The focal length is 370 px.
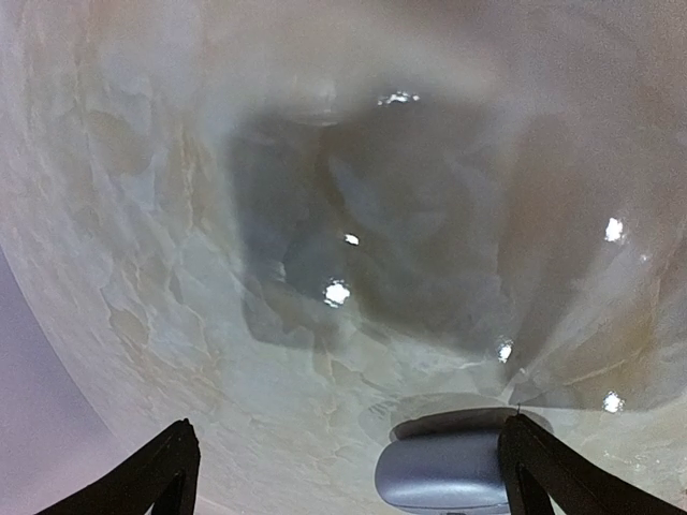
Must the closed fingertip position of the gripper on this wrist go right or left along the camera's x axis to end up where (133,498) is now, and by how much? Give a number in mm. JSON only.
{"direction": "left", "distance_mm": 47}

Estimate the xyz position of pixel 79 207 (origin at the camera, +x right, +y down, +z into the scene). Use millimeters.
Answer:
(-99, -18, 111)

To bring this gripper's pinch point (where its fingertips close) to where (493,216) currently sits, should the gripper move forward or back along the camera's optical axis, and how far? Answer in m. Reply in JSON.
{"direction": "back", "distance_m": 0.023}

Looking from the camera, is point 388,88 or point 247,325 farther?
point 247,325

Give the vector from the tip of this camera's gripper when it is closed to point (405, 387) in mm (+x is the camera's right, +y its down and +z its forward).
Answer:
(18, -10, 20)

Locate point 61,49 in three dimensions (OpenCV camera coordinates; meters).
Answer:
(-0.083, -0.061, 0.073)

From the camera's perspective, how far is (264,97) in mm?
69

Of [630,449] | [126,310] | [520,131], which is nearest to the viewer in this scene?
[520,131]

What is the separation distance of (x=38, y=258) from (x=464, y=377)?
8.37 inches

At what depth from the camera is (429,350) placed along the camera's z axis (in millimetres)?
98

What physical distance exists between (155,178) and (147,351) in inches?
4.27

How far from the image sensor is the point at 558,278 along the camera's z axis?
73mm

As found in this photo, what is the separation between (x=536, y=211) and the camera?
0.066 m

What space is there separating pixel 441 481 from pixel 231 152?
4.61 inches

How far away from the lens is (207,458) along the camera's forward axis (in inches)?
10.26

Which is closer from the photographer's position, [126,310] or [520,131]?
[520,131]

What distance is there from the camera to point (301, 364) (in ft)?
0.397

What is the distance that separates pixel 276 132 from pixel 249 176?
1.4cm

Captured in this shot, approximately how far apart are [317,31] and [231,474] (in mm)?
330

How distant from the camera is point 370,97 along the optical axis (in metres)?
0.063

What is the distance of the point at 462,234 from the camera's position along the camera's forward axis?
0.245ft

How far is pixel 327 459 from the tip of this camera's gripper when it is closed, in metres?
0.097

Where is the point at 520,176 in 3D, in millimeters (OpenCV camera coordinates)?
(33, -15, 63)

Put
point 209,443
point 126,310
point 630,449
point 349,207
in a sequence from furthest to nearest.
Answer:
point 209,443 → point 126,310 → point 630,449 → point 349,207

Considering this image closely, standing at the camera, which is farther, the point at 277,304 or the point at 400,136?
the point at 277,304

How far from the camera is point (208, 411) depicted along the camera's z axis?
0.596 ft
